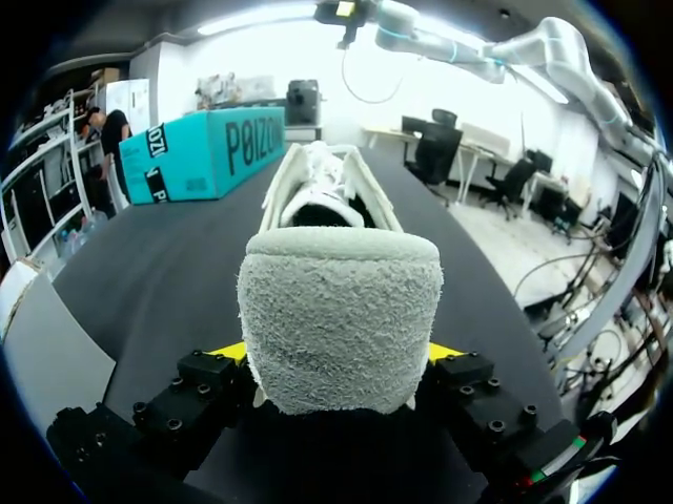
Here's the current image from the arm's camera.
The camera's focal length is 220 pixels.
Is point (354, 168) nearer the camera than point (473, 279) is?

Yep.

Length of the straight line joining point (317, 211) and point (178, 340)? Answer in millimetres. Tell me briefly.

They're about 141 millimetres apart.

closer one? point (351, 121) / point (490, 228)
Tell me briefly.

That would be point (490, 228).

Guess how far point (178, 340) is from the lens. Answer in millimetres. Tell me briefly.

Point (178, 340) sits about 128 millimetres away.

how far away is point (317, 211) from the camera in this shot
Answer in millimetres. Tell me briefly.

120 millimetres or so.

